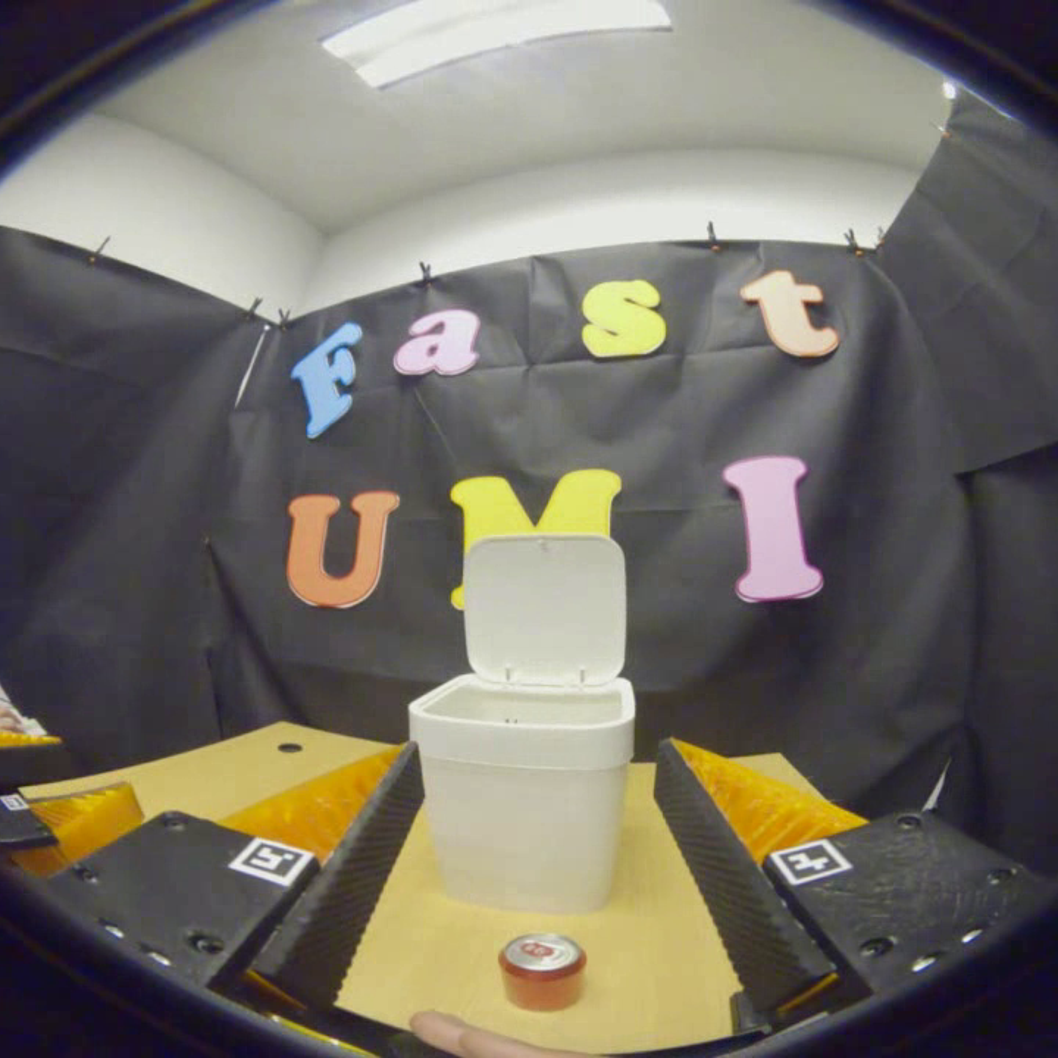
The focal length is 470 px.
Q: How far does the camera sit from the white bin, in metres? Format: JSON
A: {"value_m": 0.550}
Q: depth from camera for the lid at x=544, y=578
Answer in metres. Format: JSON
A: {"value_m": 0.558}
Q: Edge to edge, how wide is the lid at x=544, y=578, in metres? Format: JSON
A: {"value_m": 0.195}
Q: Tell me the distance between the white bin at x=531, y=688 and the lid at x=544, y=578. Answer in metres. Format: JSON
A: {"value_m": 0.155}
